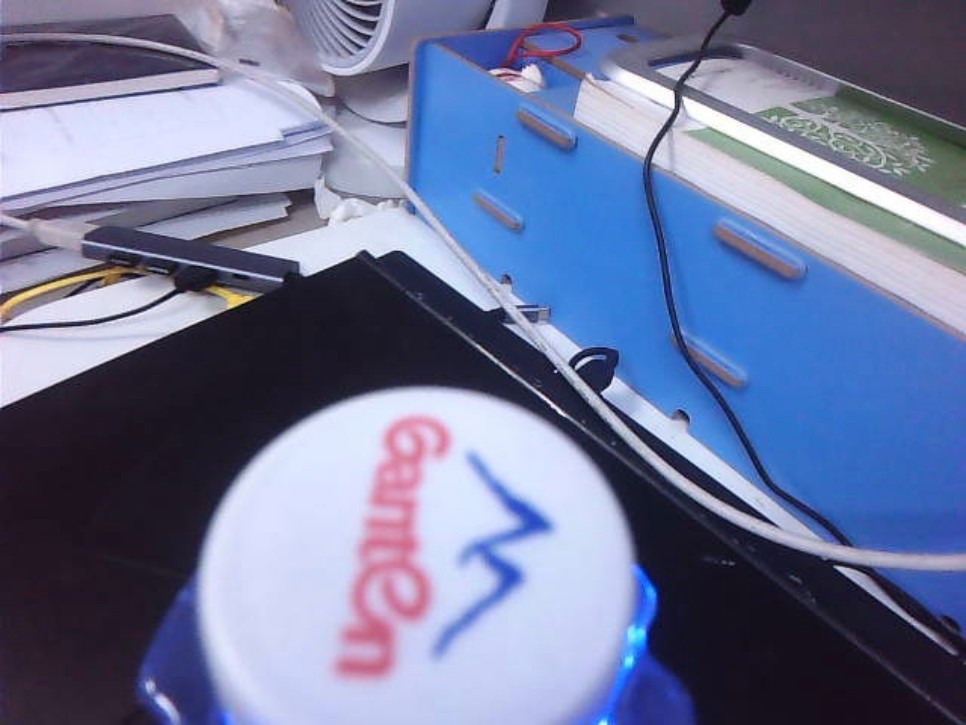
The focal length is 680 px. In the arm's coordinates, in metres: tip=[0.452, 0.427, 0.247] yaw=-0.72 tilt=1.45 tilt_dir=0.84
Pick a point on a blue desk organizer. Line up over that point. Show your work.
Blue desk organizer: at (842, 384)
Spot straight below the gripper: below the image
Gap right in the image ≈ 0.159 m
Gap up in the image ≈ 0.166 m
Image right, in the arm's axes = (cos(yaw), sin(yaw)) = (cos(-0.72), sin(-0.72)) = (0.752, -0.659)
Image up, in the arm's axes = (-sin(yaw), cos(yaw)) = (0.659, 0.752)
Move = gap right × image right + gap up × image up = 0.159 × (0.752, -0.659) + 0.166 × (0.659, 0.752) = (0.229, 0.020) m
Target = tip + move = (0.452, 0.427) + (0.229, 0.020) = (0.681, 0.447) m
Distance to move = √(0.229² + 0.020²) = 0.230 m
Lined up before moving (within 0.02 m)? 0.230 ≥ 0.02, so no
